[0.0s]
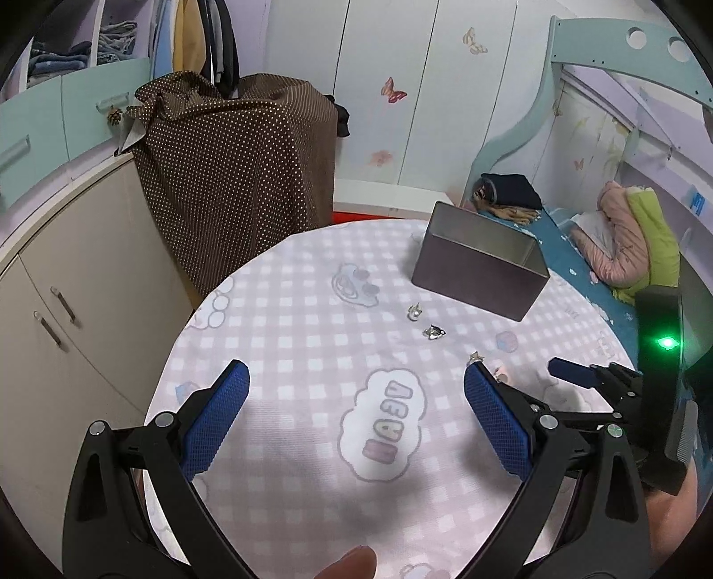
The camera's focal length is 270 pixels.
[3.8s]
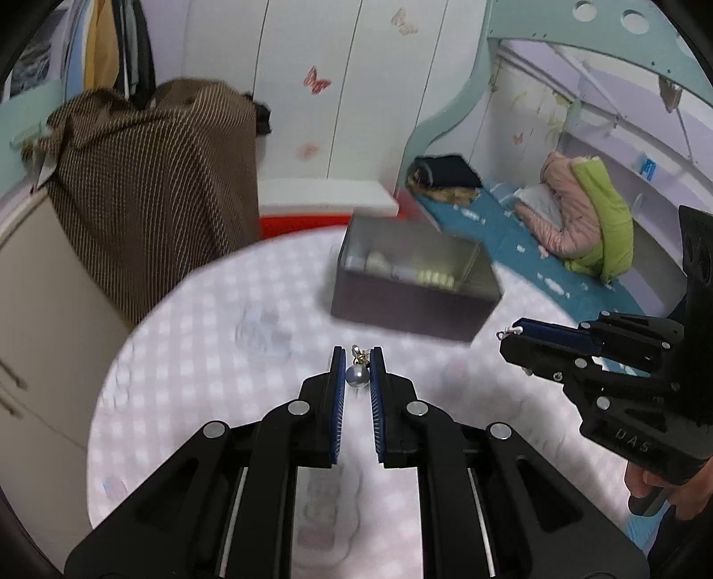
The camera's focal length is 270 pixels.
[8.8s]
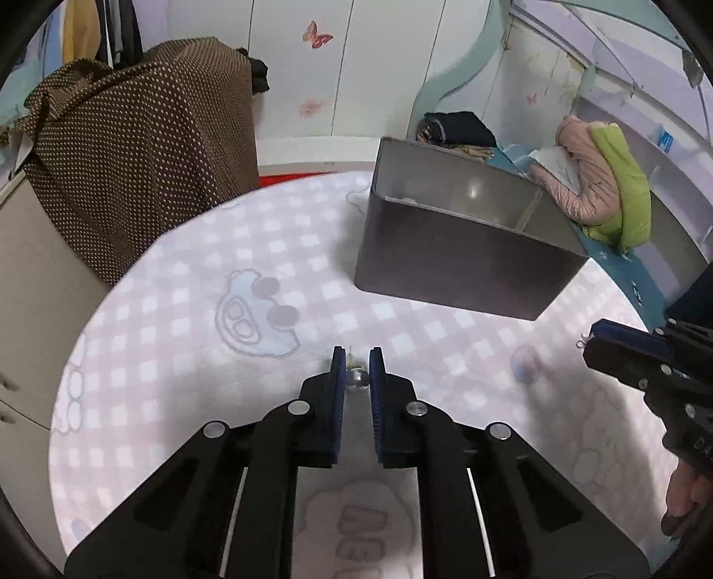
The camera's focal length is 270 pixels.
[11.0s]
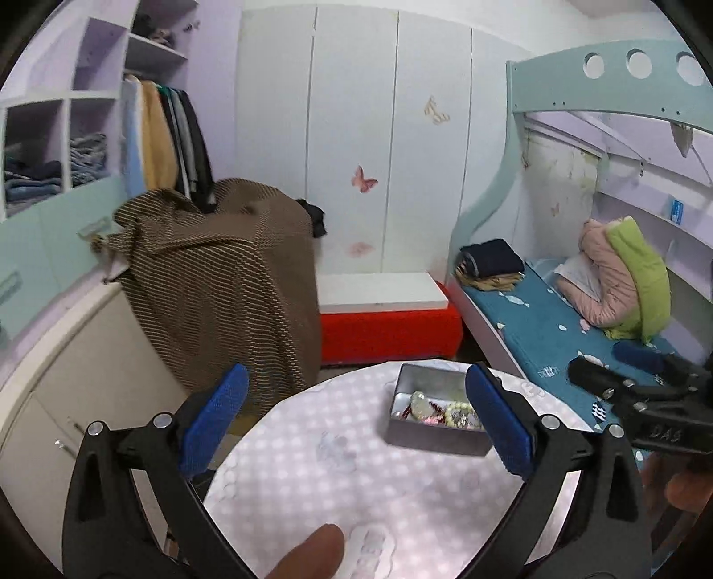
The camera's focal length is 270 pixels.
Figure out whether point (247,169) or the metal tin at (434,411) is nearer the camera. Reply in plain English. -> Closer: the metal tin at (434,411)
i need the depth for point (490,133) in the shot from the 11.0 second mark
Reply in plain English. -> It's 114.9 centimetres away.
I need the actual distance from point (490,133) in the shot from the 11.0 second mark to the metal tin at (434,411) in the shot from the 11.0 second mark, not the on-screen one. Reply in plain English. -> Roughly 139.7 centimetres.
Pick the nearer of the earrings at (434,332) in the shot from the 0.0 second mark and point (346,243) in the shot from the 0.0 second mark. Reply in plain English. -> The earrings at (434,332) in the shot from the 0.0 second mark, by the look of it.
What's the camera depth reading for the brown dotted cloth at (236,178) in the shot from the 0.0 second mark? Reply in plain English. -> It's 58.4 centimetres away.
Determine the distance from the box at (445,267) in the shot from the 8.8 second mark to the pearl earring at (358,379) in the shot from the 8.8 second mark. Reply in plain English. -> Approximately 7.7 centimetres.
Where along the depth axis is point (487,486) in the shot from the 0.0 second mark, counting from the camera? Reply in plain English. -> Estimated at 14.6 centimetres.
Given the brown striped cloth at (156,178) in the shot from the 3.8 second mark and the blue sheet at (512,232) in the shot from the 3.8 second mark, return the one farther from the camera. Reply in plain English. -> The blue sheet is more distant.
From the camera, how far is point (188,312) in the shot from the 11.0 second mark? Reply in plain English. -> Depth: 65.3 centimetres.
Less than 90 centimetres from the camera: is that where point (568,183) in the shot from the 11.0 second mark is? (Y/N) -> N
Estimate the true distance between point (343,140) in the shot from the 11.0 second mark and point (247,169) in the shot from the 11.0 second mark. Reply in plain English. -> That's roughly 48.0 centimetres.
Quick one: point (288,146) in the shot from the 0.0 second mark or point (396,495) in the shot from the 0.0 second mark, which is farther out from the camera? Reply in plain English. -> Point (288,146) in the shot from the 0.0 second mark is more distant.
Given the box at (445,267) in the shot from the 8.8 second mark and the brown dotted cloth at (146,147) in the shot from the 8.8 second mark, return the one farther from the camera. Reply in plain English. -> The brown dotted cloth is deeper.
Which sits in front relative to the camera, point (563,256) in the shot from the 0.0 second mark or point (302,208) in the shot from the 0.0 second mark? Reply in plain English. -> That's point (302,208) in the shot from the 0.0 second mark.
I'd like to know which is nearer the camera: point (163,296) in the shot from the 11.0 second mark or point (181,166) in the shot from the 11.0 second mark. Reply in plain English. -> Point (163,296) in the shot from the 11.0 second mark is closer.
